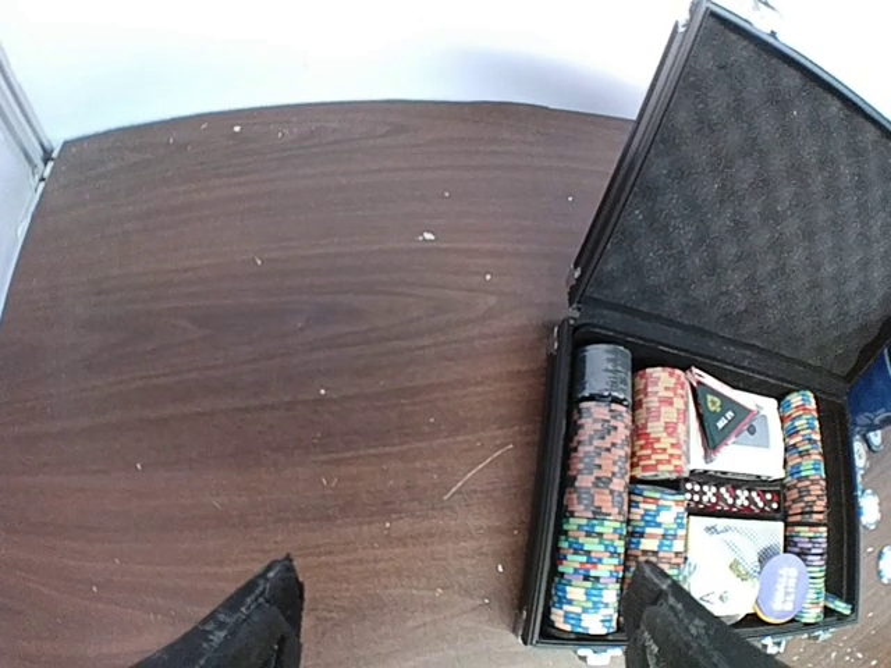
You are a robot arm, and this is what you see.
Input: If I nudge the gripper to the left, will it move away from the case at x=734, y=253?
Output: yep
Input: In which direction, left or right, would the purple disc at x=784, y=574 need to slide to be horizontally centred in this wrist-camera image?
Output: left
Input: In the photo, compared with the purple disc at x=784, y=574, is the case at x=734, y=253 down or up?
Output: up
